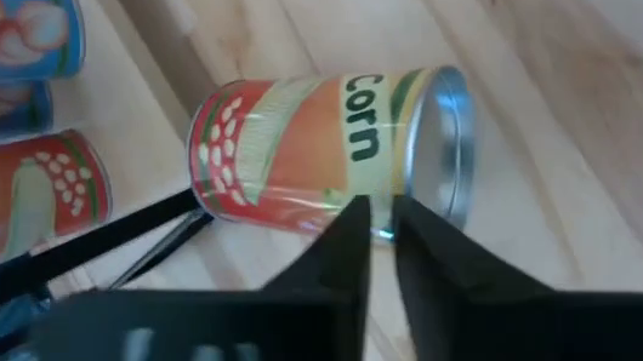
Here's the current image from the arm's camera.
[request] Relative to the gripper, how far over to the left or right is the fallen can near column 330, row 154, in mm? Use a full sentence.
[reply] The sideways correction needed to align the end effector with the fallen can near column 330, row 154 is 15 mm left.
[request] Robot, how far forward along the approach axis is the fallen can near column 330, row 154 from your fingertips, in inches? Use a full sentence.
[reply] To be level with the fallen can near column 330, row 154, the gripper must still advance 0.4 in.
